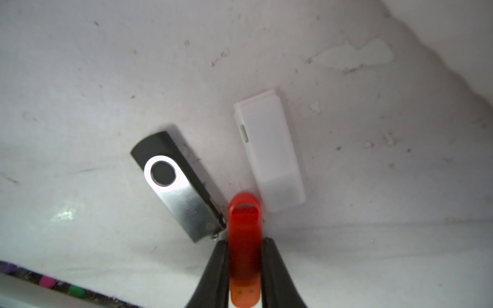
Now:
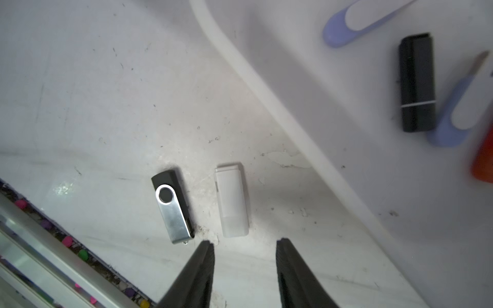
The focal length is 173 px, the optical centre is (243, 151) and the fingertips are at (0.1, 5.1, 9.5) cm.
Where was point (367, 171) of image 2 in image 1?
out of view
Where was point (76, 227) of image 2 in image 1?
[45, 261]
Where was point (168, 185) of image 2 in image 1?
[162, 156]
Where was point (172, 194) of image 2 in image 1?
[173, 168]
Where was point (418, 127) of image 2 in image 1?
out of view
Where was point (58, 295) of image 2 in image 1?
out of view
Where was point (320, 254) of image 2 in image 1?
[422, 195]
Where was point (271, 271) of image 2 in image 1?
[347, 239]
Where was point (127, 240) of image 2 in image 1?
[126, 257]
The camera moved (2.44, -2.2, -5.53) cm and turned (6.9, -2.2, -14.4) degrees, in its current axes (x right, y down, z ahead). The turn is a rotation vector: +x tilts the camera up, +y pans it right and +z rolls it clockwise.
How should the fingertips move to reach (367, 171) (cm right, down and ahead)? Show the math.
Same point in image 1: out of view, so can't triangulate
Depth by eye ≈ 12.6 cm
Right of the camera = (x − centre x) × depth / focal length = (367 − 243) × 12.6 / 173 = 9.0 cm
Down from the camera = (y − centre y) × depth / focal length = (171 − 151) × 12.6 / 173 = 1.5 cm
Offset = (right, down, depth) − fingertips = (9.0, 1.5, 12.6) − (0.1, 5.1, 9.5) = (8.9, -3.6, 3.1) cm
Would the fingertips close on that exact spot? no
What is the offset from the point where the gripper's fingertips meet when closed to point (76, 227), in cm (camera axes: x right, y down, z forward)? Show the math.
Same point in image 1: (45, 261)
Lens distortion: small
With the camera's turn undone = (45, 261) rotated by (-6.9, 2.2, 14.4) degrees = (23, 231)
Parallax in x = 23 − 76 = -53 px
Pixels from centre = 23 − 243 = -220 px
Depth = (focal length × move right − pixels from centre × move ahead) / parallax = (173 × 2.44 − (-220) × (-5.53)) / (-53) = (422.12 − 1216.6) / (-53) = -794.48 / (-53) = 15.0 cm
Right of the camera ≈ -14.6 cm
Down from the camera ≈ 6.2 cm
Offset = (right, down, depth) − fingertips = (-14.6, 6.2, 15.0) − (0.1, 5.1, 9.5) = (-14.7, 1.1, 5.5) cm
Would the fingertips close on that exact spot? no
